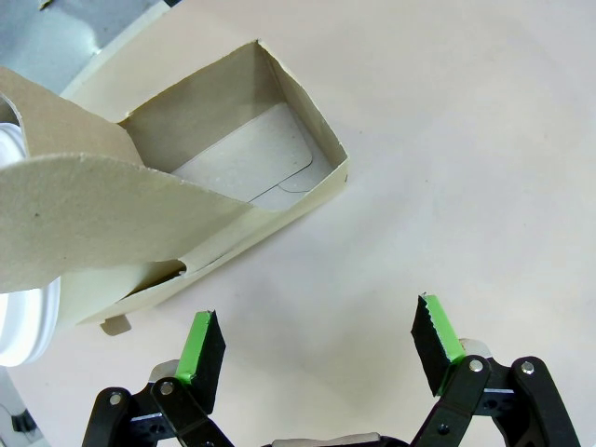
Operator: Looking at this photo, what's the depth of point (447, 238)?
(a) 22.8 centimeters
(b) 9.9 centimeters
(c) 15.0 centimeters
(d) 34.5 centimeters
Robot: (a) 22.8 centimeters
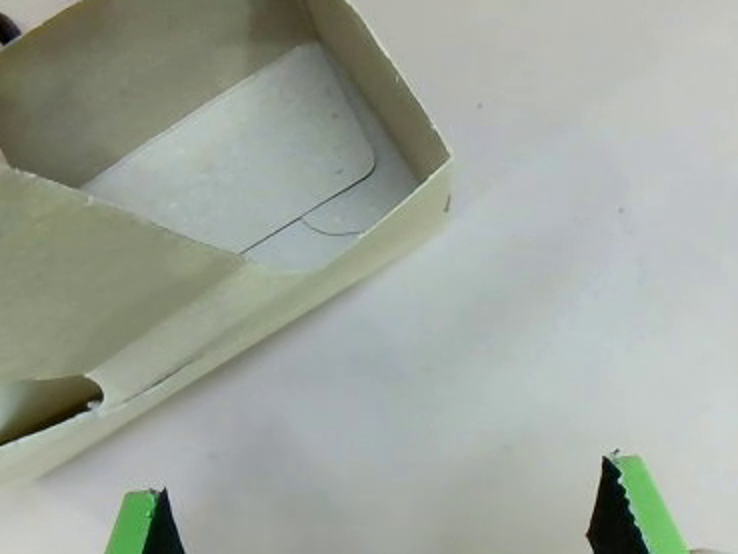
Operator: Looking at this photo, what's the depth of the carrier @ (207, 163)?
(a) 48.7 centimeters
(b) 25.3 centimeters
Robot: (b) 25.3 centimeters
